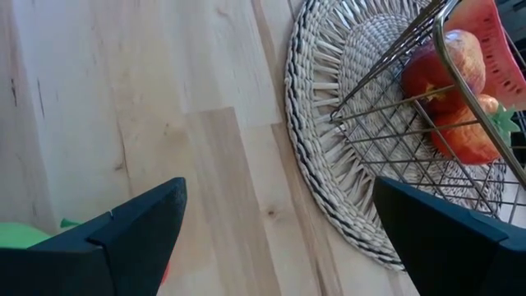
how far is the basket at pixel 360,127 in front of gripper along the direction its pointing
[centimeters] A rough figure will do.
17 cm
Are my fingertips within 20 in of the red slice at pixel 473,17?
Yes
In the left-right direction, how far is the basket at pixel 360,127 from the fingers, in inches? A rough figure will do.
Right 4 in
